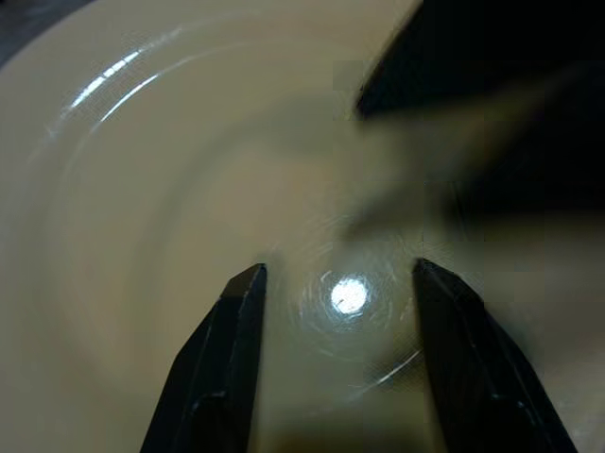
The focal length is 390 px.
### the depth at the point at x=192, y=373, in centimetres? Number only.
7.0

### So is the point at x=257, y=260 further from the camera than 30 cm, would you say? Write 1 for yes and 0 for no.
0

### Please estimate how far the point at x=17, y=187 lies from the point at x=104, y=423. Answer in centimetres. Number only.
8.3

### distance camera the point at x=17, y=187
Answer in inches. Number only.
4.9

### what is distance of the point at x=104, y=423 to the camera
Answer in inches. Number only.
3.6

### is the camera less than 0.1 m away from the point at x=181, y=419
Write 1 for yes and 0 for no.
1

